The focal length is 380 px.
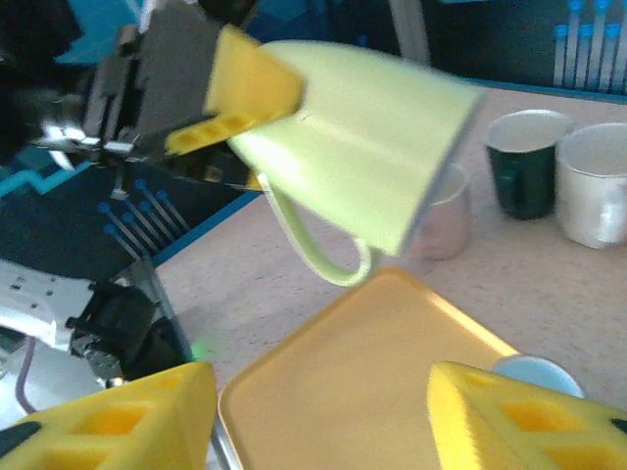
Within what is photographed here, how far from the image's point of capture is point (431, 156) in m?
0.14

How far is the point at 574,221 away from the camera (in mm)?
395

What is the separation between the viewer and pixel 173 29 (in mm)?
159

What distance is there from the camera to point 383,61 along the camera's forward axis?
16.0 centimetres

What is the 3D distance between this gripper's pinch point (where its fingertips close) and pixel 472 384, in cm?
3.5

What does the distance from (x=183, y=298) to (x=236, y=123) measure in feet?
1.66

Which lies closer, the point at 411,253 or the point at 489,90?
the point at 411,253

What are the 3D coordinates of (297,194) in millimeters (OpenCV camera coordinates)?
(-8, -21, 177)

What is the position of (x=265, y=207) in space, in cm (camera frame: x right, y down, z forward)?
(-9.1, -5.9, 71.7)

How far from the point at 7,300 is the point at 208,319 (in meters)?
0.24

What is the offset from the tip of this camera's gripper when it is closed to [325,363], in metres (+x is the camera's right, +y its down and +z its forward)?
(0.011, 0.105, 0.334)

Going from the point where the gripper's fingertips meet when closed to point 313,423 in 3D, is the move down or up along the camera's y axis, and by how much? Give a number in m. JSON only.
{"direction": "down", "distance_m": 0.151}

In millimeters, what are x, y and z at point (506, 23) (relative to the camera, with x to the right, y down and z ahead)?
(343, -386, 677)

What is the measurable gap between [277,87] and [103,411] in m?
0.13

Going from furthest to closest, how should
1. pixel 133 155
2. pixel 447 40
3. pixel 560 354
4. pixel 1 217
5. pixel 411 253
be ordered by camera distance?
1. pixel 447 40
2. pixel 1 217
3. pixel 411 253
4. pixel 560 354
5. pixel 133 155

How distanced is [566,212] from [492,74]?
48.4cm

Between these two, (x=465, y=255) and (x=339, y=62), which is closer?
(x=339, y=62)

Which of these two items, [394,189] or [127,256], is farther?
[127,256]

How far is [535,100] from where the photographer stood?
0.65 metres

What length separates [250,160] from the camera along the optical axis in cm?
18.3

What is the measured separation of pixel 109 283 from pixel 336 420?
0.962ft

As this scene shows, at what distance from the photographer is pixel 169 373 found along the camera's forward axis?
3.29 inches

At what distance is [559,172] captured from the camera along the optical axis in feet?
1.24

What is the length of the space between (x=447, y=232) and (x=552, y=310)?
12.9 cm

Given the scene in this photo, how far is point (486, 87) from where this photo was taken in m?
0.74

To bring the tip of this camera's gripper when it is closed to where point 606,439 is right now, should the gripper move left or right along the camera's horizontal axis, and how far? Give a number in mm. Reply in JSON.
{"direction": "right", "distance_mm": 43}

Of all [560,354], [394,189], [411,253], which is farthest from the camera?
[411,253]
